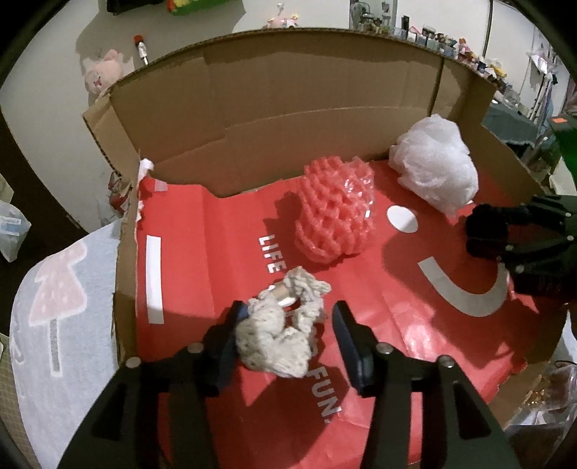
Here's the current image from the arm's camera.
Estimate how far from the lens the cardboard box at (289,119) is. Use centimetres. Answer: 15.1 cm
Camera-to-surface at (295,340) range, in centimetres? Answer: 10.6 cm
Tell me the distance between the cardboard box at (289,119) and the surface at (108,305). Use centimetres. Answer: 22.2 cm
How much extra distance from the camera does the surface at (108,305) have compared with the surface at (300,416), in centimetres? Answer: 3.8 cm
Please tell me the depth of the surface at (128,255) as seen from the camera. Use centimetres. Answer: 9.6 cm
